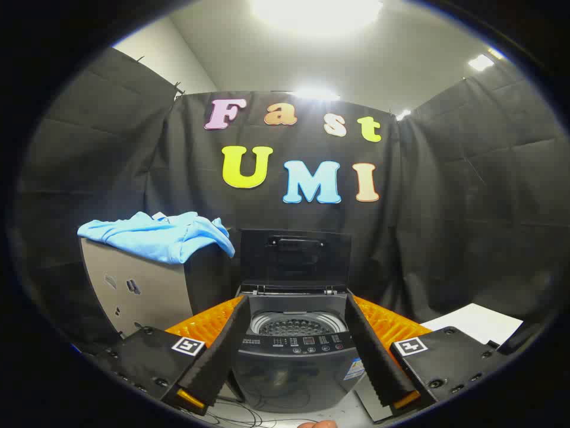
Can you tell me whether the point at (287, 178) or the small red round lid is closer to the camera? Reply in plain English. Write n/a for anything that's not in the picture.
n/a

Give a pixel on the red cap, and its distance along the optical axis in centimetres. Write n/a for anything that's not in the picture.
n/a

Where in the image can you see the clothes? Write n/a for anything that's not in the picture.
(160, 236)

At which pixel can you see a washing machine, and how far away, in centimetres? Write n/a for anything that's not in the picture.
(295, 356), 29.7cm

